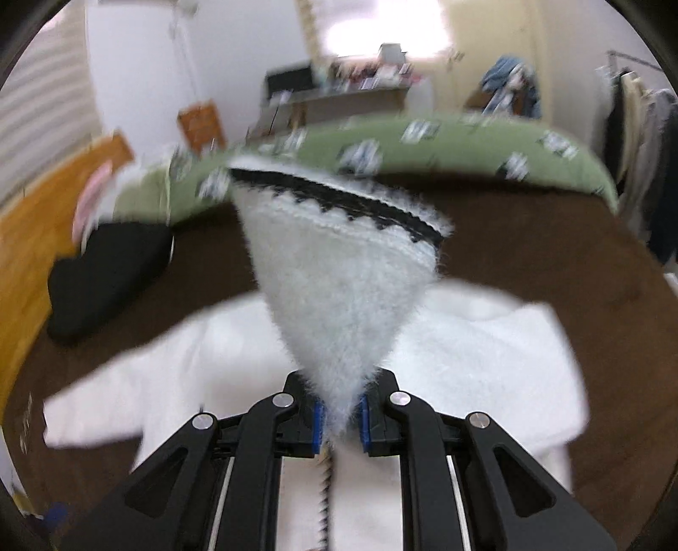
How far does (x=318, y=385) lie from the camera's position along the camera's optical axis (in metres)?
0.090

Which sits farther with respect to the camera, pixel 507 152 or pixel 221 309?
pixel 507 152

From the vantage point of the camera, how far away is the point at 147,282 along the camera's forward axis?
0.509 metres

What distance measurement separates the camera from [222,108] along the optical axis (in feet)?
5.504

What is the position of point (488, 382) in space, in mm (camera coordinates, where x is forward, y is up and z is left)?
(230, -108, -162)

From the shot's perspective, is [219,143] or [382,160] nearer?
[382,160]

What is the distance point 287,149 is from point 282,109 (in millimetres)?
1354

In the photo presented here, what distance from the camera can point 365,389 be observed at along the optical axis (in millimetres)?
89

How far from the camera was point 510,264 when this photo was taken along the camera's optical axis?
365 millimetres

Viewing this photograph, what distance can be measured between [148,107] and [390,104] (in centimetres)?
168.7

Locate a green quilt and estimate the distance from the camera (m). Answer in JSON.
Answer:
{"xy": [424, 144], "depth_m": 0.525}

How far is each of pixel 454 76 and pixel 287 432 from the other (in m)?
2.207

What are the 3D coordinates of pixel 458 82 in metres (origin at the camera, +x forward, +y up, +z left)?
(1.366, 1.498, -0.907)

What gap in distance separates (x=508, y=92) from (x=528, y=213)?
1.385 metres

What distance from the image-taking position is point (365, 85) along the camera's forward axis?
1.283 meters

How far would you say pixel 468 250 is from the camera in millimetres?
409

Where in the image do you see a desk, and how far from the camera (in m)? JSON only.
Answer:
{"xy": [339, 98], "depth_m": 1.523}

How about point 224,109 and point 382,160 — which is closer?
point 382,160

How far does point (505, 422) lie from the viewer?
0.194 m
